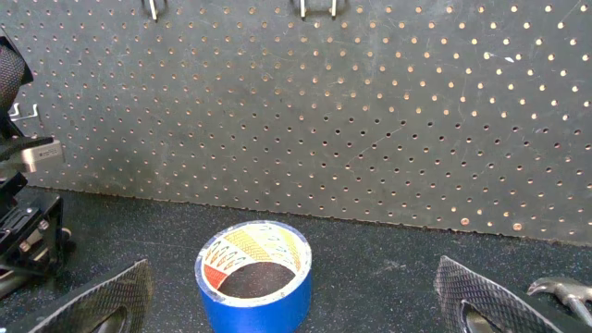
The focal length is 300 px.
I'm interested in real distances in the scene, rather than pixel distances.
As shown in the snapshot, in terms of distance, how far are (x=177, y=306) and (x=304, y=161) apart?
18.5 cm

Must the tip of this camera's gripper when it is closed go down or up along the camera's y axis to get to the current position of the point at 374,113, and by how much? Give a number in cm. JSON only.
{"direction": "up", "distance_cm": 8.6}

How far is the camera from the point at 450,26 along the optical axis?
0.850 ft

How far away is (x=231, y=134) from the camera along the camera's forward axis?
13.32 inches

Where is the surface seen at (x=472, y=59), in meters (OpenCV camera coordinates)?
(0.157, -0.097, 0.265)

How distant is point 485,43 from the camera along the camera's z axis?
259 mm

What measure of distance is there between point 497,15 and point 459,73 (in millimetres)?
51

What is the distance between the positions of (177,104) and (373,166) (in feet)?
0.739

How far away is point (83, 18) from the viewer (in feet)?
1.057

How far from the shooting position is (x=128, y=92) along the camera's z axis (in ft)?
1.128

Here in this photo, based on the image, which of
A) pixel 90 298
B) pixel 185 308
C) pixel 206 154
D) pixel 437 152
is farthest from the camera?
pixel 206 154

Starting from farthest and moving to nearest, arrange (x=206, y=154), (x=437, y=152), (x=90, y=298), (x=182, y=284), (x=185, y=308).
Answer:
(x=206, y=154) → (x=437, y=152) → (x=182, y=284) → (x=185, y=308) → (x=90, y=298)

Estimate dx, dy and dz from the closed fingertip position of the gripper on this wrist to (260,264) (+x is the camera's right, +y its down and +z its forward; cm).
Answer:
(-3.4, 6.2, 19.8)

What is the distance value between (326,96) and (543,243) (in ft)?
0.889

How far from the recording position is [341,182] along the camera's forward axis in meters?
0.333

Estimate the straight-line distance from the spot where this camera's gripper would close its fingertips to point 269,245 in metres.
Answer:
0.192

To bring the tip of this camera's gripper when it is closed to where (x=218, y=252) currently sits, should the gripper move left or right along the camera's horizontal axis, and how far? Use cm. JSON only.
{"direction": "left", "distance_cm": 6.5}

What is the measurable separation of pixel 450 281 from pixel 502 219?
0.281 metres

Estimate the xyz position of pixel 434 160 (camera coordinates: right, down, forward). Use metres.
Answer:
(0.141, -0.009, 0.304)

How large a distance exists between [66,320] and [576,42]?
360 millimetres

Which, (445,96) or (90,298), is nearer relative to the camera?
(90,298)

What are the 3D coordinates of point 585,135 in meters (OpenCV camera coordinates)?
(0.261, -0.031, 0.271)

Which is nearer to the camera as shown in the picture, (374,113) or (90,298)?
(90,298)

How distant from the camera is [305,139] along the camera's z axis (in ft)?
1.060

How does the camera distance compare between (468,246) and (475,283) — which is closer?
(475,283)

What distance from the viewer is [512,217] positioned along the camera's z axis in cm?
31.0

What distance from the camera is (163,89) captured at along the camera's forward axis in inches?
13.16
